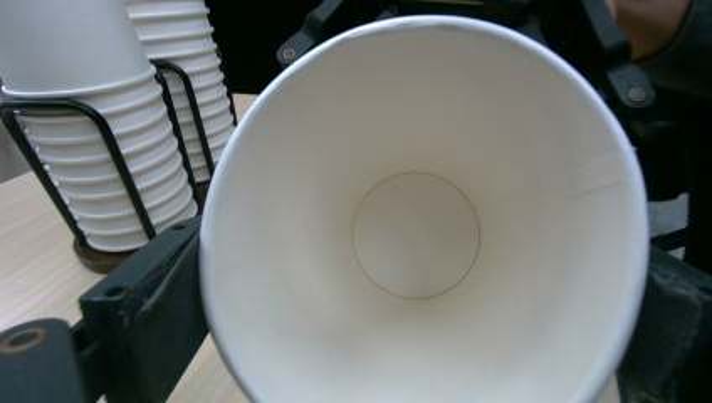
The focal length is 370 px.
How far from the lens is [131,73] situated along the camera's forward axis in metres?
0.23

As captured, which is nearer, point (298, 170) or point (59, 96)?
point (298, 170)

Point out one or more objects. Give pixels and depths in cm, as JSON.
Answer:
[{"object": "stacks", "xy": [76, 168], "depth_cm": 23.3}]

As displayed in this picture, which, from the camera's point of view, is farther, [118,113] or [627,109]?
[118,113]

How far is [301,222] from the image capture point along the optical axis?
0.09 metres

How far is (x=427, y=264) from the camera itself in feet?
0.38

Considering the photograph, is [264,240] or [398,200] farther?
[398,200]

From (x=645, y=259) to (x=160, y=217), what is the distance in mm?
286

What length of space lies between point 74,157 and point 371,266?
219mm

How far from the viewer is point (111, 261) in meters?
0.26

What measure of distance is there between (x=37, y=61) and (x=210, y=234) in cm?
21.4

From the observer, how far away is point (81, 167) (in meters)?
0.23

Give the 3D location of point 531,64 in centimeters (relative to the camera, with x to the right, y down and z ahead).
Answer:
(3.1, -2.4, 6.5)

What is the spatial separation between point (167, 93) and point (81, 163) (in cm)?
7.8

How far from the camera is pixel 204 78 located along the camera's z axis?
0.31m

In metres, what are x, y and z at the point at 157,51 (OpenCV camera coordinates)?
(-0.152, -0.115, 0.276)

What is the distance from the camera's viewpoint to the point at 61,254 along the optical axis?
0.29m

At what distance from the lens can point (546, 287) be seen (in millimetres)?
76
